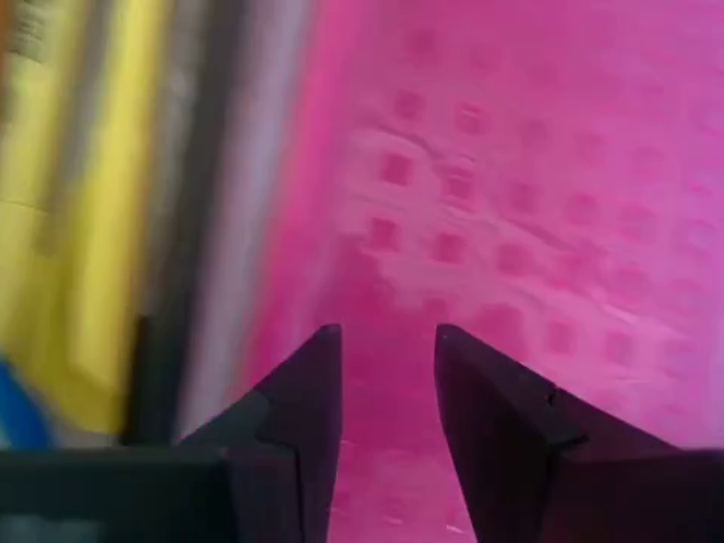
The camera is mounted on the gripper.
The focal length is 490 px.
In the real scene, pixel x=587, y=267 and pixel x=474, y=53 are separated by 7.0 cm, point to point.
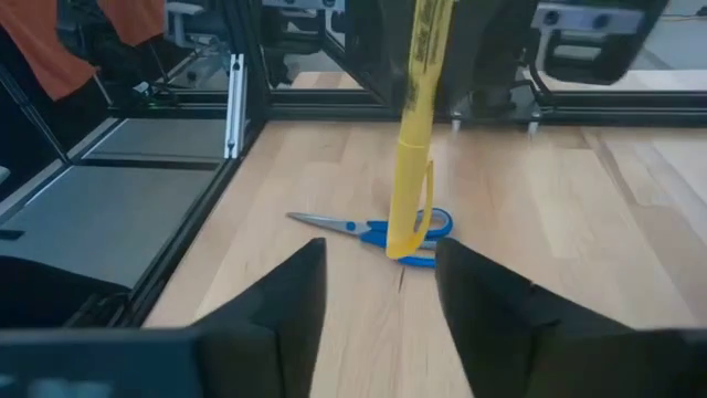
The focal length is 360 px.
In the real scene, pixel x=313, y=209 and pixel x=639, y=262 are separated by 33.1 cm, point to point.
